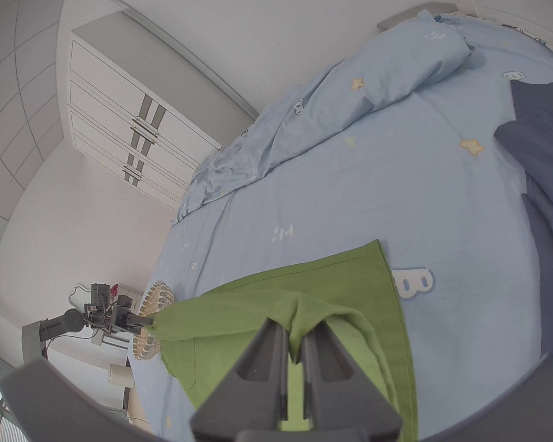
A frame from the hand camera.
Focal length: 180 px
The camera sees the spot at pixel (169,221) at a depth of 245 cm.
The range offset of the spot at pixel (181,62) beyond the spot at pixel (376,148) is 79 cm.
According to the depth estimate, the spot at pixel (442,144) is 19 cm from the camera.
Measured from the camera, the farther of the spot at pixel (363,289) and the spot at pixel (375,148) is the spot at pixel (375,148).
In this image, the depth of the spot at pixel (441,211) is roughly 16 cm.
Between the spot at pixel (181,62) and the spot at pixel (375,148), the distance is 164 cm.
